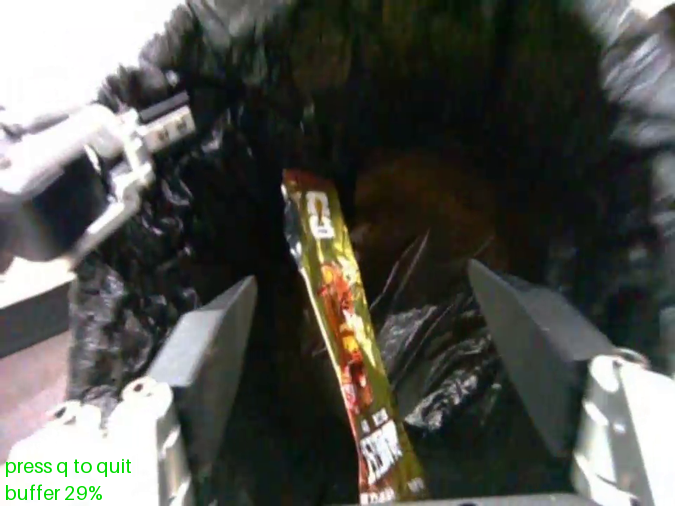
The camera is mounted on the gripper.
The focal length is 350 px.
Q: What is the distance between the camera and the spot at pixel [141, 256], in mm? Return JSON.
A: {"answer_mm": 232}
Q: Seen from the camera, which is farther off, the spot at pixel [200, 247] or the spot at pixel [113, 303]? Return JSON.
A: {"answer": "spot at pixel [200, 247]"}
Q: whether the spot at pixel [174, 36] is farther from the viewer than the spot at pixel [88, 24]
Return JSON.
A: {"answer": false}
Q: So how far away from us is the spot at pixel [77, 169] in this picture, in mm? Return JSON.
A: {"answer_mm": 171}
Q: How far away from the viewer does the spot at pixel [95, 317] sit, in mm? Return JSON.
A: {"answer_mm": 213}
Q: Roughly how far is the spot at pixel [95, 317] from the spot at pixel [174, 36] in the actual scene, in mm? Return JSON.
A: {"answer_mm": 138}
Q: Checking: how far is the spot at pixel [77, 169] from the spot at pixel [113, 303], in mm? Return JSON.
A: {"answer_mm": 74}
